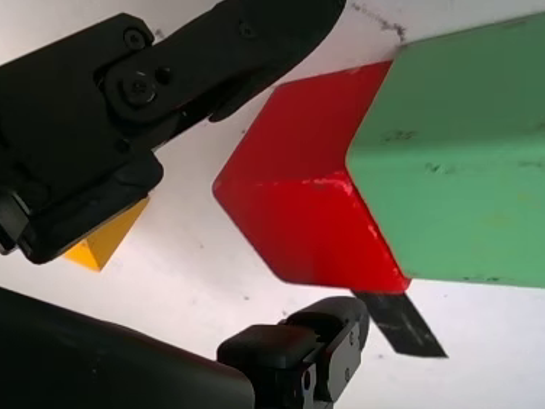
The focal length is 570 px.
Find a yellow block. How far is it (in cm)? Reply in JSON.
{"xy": [92, 253], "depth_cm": 26.5}
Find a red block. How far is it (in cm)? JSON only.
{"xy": [284, 187], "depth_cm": 15.0}
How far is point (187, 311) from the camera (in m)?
0.410
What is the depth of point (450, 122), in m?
0.123
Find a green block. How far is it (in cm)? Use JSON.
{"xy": [493, 151], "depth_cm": 11.2}
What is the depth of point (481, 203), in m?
0.122
